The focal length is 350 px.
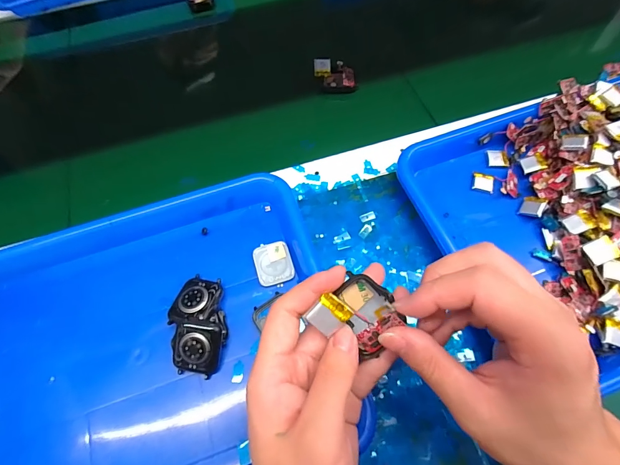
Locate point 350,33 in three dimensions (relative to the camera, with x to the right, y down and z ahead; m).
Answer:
(0.174, -0.848, 1.476)

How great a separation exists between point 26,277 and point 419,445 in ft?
1.211

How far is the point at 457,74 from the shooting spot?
4.577 feet

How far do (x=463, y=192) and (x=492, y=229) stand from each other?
0.045 m

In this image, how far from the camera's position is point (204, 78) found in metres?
0.988

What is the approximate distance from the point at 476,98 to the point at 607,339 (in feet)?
4.488

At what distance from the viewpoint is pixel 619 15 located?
3.088ft

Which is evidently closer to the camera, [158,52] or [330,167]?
[330,167]

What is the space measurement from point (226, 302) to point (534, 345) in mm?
242

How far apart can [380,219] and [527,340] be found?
8.08 inches

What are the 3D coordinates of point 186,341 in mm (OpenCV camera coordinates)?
(-98, 86, 273)

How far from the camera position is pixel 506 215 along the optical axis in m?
0.336

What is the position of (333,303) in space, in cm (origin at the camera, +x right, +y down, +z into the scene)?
(1.3, 3.9, 19.3)

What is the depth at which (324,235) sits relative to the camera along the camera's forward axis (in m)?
0.337

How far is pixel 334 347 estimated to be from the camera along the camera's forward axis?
0.193 m

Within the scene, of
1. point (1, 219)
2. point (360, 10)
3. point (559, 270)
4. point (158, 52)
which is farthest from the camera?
point (360, 10)

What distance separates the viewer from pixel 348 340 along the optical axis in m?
0.194

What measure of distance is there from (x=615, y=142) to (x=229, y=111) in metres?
1.005

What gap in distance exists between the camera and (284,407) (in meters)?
0.176

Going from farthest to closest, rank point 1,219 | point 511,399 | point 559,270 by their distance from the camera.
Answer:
point 1,219, point 559,270, point 511,399

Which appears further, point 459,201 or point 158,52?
point 158,52

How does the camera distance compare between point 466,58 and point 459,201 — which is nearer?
point 459,201

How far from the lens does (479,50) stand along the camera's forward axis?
4.232ft
